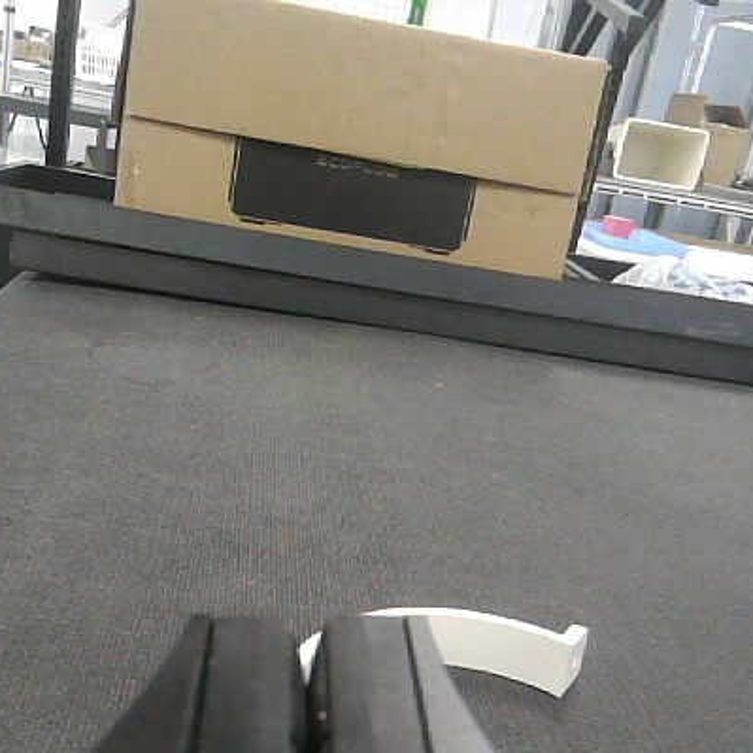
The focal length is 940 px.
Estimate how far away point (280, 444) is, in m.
0.628
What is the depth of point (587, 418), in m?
0.789
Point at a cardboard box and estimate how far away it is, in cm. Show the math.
Location: (280, 117)
Edges: (126, 89), (581, 173)
Apparent size = √((581 - 126)² + (173 - 89)²) = 463 px
True size ≈ 47.8 cm
Depth = focal length · true size / apparent size = 940 · 47.8 / 463 = 97.0 cm
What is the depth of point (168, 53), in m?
0.955
